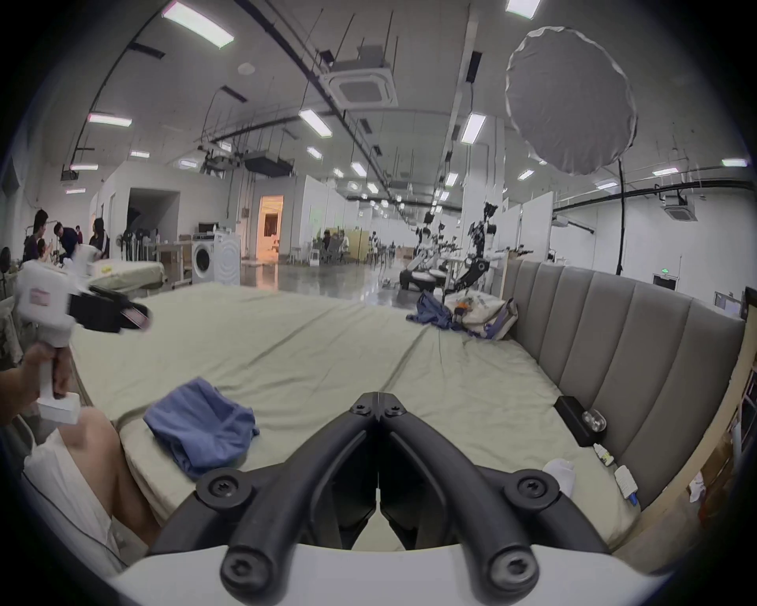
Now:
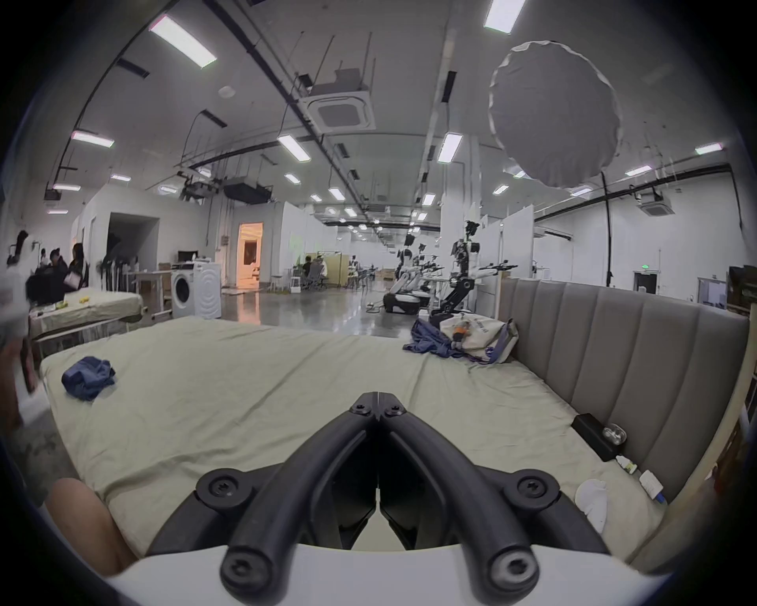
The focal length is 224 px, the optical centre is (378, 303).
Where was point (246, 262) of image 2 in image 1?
[266, 234]
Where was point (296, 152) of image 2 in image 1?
[318, 127]
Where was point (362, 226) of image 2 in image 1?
[384, 203]
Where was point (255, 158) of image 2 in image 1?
[276, 132]
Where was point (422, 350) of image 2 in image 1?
[424, 321]
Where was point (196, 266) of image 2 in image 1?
[217, 237]
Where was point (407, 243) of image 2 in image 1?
[426, 221]
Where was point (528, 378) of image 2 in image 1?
[521, 357]
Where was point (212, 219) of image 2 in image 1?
[233, 192]
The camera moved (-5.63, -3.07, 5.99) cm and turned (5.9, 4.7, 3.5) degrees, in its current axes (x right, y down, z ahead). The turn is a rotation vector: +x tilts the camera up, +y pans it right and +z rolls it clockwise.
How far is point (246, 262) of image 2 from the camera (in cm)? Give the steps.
Same point in image 1: (266, 234)
Lens distortion: too large to triangulate
Depth ≈ 698.7 cm
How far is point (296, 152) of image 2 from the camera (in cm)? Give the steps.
Same point in image 1: (318, 127)
Lens distortion: too large to triangulate
Depth ≈ 409.1 cm
